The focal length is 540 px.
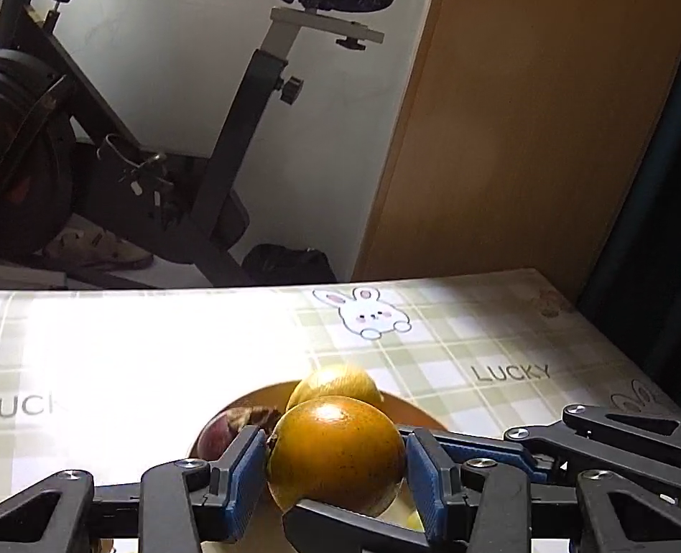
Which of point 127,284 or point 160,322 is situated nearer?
point 160,322

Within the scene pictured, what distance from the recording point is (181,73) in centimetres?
121.7

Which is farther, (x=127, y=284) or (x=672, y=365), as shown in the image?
(x=127, y=284)

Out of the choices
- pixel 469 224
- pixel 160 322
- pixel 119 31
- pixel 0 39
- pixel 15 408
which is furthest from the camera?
pixel 119 31

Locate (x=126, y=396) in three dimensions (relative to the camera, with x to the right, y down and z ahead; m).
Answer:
(-0.154, 0.085, 0.360)

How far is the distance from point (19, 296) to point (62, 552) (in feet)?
1.426

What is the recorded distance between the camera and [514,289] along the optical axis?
632 mm

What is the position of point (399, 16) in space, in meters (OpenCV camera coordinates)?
(0.138, -0.615, 1.161)

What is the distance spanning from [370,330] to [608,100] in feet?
1.344

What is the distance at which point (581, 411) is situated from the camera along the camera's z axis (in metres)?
0.170

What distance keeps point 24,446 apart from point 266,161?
1.133 metres

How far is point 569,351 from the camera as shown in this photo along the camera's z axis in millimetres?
537

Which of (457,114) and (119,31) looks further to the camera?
(119,31)

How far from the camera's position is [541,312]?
1.965ft

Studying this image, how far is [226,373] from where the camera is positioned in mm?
404

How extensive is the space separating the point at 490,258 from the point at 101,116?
78.5 centimetres

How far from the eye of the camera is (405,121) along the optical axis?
626mm

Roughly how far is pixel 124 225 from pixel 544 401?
3.129ft

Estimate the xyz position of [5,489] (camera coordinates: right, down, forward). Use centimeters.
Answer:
(-20.6, 12.7, 26.4)

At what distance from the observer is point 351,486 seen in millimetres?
138

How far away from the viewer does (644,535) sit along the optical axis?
72 mm

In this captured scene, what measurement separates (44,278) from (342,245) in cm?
79.2

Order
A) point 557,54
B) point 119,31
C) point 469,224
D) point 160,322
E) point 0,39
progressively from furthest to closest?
point 119,31
point 0,39
point 469,224
point 557,54
point 160,322
